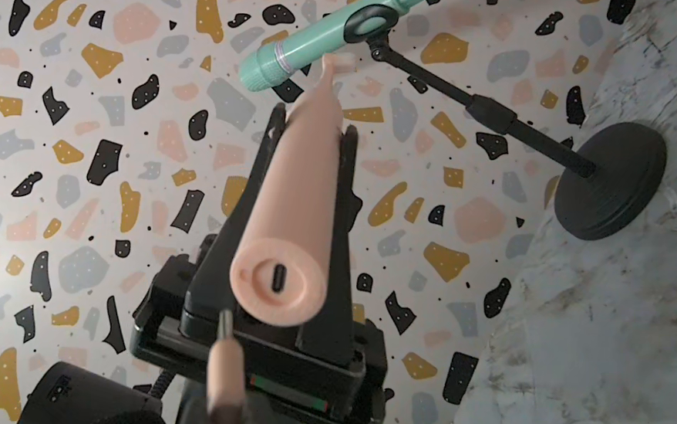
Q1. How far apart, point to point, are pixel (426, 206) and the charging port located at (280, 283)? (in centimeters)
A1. ~57.7 centimeters.

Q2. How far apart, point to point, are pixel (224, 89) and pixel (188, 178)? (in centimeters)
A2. ~11.7 centimeters.

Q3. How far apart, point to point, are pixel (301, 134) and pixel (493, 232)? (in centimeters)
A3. ~56.7 centimeters.

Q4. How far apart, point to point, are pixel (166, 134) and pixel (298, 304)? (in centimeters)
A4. ~55.6 centimeters.

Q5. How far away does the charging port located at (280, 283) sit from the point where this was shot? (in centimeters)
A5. ~13.4 centimeters.

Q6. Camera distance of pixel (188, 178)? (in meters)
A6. ~0.640 meters.

